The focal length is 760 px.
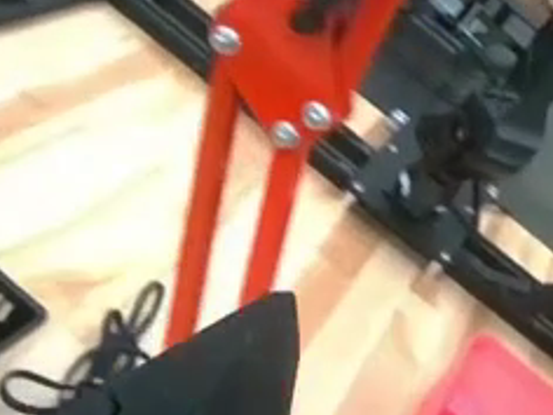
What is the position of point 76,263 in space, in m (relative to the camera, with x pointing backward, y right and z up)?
(-0.547, -0.130, -0.037)

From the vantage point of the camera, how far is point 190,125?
715 mm

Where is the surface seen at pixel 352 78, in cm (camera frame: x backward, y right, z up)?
(-25.3, 2.6, 4.3)

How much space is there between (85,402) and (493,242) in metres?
0.756

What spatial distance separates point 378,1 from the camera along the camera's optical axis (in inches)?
9.31

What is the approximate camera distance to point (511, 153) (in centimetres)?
65.7

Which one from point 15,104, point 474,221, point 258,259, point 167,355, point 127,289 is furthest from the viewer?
point 474,221

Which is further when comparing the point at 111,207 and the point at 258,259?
the point at 111,207

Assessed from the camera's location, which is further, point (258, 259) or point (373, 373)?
point (373, 373)

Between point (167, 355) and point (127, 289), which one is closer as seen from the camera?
point (167, 355)

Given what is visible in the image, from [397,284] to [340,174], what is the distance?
0.129 meters

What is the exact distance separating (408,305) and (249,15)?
47.2cm

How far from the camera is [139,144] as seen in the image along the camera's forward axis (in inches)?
26.09

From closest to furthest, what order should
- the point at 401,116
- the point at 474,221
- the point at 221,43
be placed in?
the point at 221,43, the point at 474,221, the point at 401,116

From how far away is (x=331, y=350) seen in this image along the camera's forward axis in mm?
600

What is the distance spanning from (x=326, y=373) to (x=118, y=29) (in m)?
0.397

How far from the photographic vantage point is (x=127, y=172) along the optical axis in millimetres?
634

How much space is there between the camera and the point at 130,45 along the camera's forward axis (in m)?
0.760

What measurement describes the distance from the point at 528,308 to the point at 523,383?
15.0 centimetres

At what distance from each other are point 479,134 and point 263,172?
0.201 m

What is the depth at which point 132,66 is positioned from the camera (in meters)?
0.738

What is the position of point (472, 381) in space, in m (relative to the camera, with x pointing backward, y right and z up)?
(-0.600, 0.158, -0.141)

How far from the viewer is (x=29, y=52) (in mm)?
678
